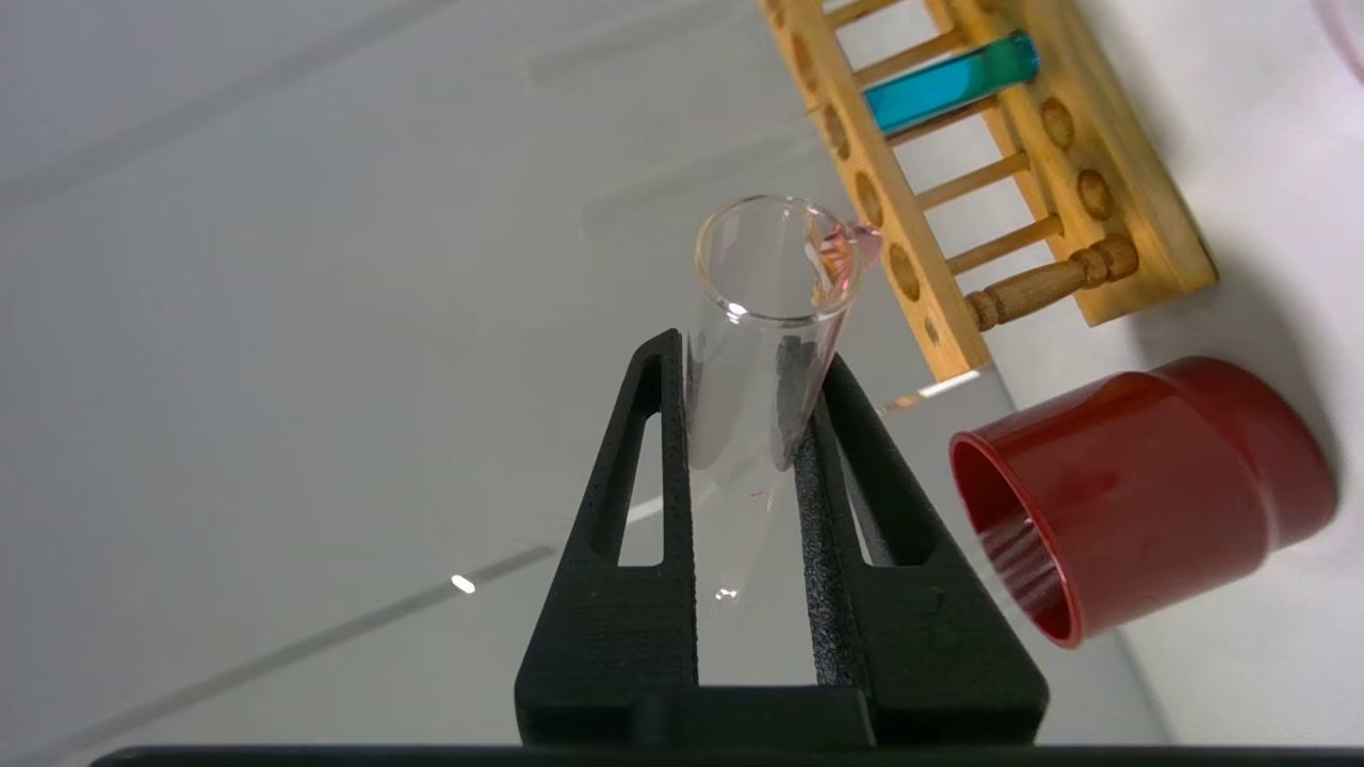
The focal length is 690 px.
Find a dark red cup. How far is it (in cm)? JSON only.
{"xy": [1153, 477], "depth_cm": 21.3}
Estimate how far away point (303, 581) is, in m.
0.464
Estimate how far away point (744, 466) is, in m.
0.119
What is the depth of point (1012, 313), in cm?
23.8
